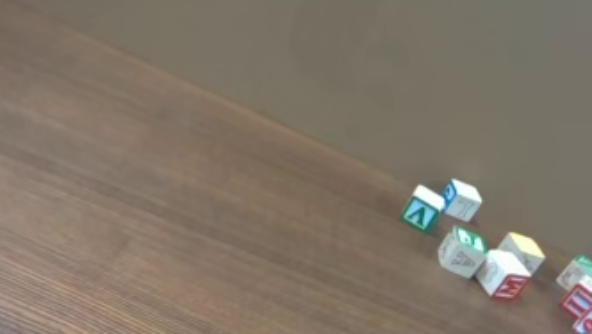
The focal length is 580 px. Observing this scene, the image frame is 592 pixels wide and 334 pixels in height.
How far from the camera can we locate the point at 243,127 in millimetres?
597

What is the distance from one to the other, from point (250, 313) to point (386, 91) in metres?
0.324

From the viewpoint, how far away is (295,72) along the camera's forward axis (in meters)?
0.622

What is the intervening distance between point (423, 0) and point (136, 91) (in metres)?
0.297

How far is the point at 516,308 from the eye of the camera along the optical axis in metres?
0.525

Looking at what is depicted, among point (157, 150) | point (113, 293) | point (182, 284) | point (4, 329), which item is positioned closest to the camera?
point (4, 329)

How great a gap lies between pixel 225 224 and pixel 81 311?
0.148 metres

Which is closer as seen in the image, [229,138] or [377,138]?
[229,138]

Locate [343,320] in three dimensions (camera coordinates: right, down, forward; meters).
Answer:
(0.033, 0.107, 0.407)

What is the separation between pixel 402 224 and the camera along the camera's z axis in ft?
1.864

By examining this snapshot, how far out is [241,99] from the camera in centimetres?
64.2

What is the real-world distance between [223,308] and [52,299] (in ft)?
0.340

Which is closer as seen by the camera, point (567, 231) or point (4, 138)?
point (4, 138)

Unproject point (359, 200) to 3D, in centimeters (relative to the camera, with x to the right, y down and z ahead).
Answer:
(6.2, 3.3, 57.0)

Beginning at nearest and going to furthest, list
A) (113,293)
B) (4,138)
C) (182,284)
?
(113,293)
(182,284)
(4,138)

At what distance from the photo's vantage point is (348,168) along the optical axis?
620 millimetres

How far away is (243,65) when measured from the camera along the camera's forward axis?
0.626m

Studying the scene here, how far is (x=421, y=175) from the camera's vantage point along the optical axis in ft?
2.145

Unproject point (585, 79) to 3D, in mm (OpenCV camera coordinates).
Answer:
(291, -88, 586)

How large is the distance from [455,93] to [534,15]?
0.106 m

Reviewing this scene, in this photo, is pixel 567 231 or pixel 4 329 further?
pixel 567 231

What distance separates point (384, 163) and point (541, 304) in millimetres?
214

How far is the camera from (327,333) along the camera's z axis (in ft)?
1.277
